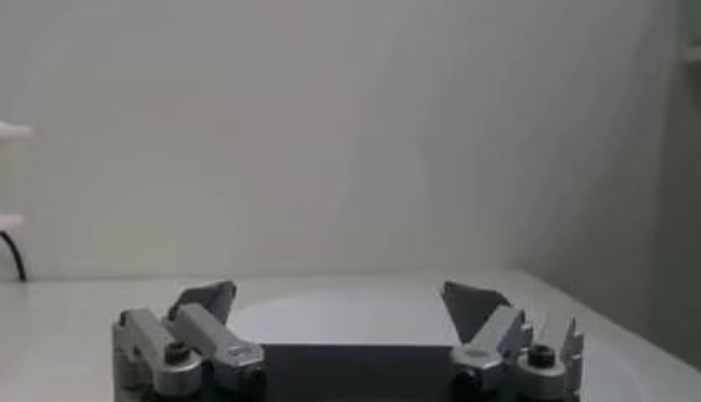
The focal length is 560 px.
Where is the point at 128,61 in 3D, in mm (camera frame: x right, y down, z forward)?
(-276, -174, 664)

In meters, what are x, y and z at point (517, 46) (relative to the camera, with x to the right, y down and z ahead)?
(0.220, -0.206, 0.741)

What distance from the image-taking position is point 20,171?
0.664 meters

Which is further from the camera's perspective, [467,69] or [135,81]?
[467,69]

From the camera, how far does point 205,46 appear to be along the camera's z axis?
2.217ft

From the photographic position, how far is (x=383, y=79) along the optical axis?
0.718 metres

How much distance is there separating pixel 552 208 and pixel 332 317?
0.413 m

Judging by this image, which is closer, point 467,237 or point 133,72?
point 133,72

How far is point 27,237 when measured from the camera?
675 mm

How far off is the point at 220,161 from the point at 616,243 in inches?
21.79

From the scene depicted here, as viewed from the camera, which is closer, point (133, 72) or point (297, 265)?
point (133, 72)

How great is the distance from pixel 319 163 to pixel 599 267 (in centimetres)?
41.7

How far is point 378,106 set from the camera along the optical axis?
0.721 m

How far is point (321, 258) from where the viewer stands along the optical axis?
28.94 inches

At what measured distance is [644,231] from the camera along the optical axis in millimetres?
803

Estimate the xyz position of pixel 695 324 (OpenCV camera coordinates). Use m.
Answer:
(0.490, 0.174, 0.833)

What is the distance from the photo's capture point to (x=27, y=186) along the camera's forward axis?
0.667m

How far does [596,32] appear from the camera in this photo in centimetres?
75.6

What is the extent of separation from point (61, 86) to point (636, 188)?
2.539 ft

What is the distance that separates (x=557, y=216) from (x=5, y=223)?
0.665 meters

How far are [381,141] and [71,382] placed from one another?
45.7 cm
